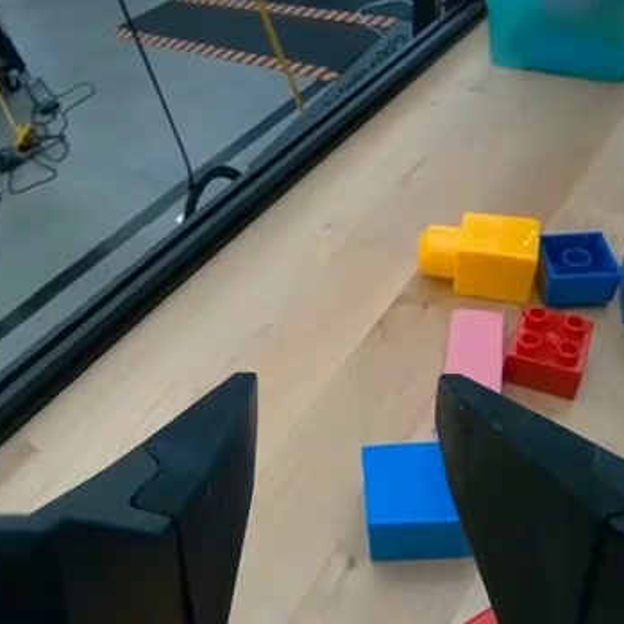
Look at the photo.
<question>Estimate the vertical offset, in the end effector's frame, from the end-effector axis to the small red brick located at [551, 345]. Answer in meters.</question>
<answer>Down: 0.05 meters.</answer>
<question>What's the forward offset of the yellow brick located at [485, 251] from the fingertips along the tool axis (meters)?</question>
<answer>0.18 meters.</answer>
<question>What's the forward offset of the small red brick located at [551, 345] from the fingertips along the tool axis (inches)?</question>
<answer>5 inches.</answer>
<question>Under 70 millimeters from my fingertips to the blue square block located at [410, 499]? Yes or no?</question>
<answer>No.</answer>
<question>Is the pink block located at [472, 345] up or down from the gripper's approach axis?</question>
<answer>Down.</answer>
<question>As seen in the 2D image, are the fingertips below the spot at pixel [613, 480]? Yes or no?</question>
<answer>No.</answer>
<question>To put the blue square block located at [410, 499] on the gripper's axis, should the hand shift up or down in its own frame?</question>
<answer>Down.</answer>
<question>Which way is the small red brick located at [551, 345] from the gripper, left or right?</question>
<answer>Right.</answer>
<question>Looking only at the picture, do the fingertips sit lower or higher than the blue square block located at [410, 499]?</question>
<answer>Higher.</answer>
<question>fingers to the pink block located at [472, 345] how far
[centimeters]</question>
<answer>17 centimeters.</answer>
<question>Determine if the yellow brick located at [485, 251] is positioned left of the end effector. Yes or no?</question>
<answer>No.</answer>
